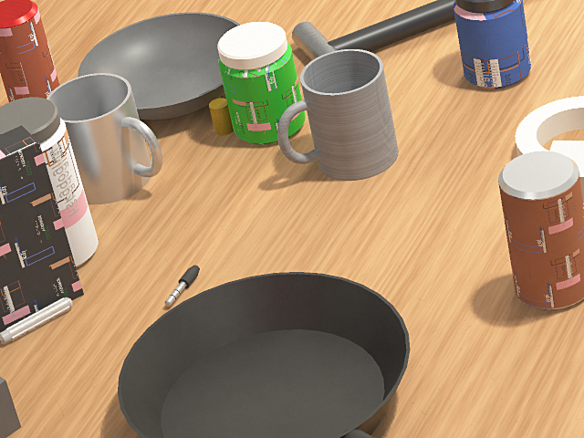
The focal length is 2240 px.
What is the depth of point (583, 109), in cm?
206.2
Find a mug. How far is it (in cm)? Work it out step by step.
Pixel: (107, 136)
Endpoints: (85, 76), (131, 194)
Size in the image = sqrt((131 - 85)^2 + (194 - 76)^2) = 127 px
Real size: about 12.3 cm
Distance = focal length * real size / size in the image = 2240 * 12.3 / 127 = 216.9 cm
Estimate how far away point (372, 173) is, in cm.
207.2
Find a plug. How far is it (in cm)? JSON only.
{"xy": [183, 284], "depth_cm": 197.8}
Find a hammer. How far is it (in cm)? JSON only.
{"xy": [376, 31], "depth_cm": 223.8}
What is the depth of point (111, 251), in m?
2.051
